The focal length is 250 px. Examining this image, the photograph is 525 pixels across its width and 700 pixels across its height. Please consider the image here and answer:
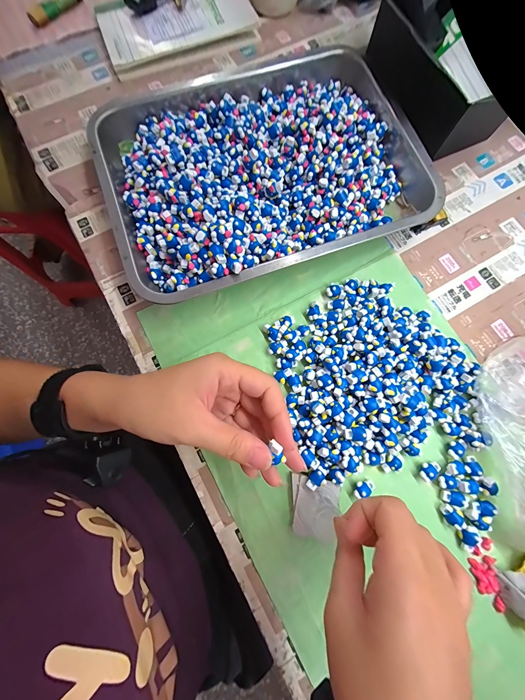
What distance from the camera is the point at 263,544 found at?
23.3 centimetres

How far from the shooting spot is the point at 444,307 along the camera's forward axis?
29.2 cm

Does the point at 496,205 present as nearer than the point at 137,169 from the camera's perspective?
No

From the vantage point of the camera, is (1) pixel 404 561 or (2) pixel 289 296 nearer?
(1) pixel 404 561

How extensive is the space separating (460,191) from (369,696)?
46.1 cm

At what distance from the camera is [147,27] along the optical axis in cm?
31.6

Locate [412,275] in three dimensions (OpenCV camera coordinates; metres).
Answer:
(0.176, -0.088, 0.298)

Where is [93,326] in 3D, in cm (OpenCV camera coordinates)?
(-74.5, -10.5, 111.7)

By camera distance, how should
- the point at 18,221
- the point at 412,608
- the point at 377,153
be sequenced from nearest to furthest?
the point at 412,608, the point at 377,153, the point at 18,221

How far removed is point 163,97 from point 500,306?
46.4cm

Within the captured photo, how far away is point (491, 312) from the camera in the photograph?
29.1 centimetres

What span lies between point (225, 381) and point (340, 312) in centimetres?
16.6

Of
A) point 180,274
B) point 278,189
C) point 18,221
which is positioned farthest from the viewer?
point 18,221

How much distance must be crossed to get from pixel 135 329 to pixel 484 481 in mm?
384

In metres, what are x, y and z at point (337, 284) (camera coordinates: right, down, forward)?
(0.085, -0.074, 0.288)

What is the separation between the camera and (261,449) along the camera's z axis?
0.17 metres

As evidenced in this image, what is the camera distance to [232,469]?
24.7 centimetres

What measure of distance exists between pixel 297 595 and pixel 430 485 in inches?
6.33

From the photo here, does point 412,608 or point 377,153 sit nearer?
point 412,608

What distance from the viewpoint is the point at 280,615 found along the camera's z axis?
0.735 ft

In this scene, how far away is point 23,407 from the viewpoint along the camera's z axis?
225mm

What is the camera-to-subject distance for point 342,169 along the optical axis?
288mm

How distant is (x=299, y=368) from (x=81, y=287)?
1061 millimetres
